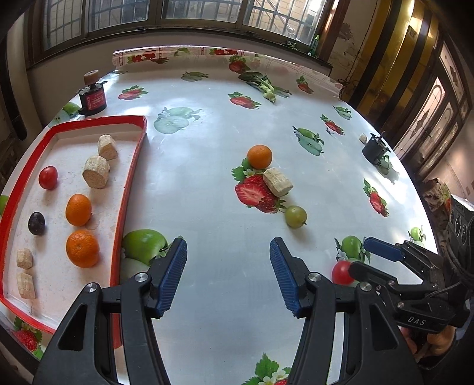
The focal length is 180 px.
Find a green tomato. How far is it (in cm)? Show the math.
Pixel: (295, 214)
Opposite edges: (284, 216), (307, 216)
Apparent size = 307 - 284 = 23 px
True size ≈ 2.7 cm
Depth = focal length * true size / apparent size = 180 * 2.7 / 23 = 21.1 cm
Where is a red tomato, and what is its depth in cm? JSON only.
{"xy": [341, 277], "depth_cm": 15.7}
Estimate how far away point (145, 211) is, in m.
0.19
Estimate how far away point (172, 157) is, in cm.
24.0
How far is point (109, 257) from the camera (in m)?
0.15
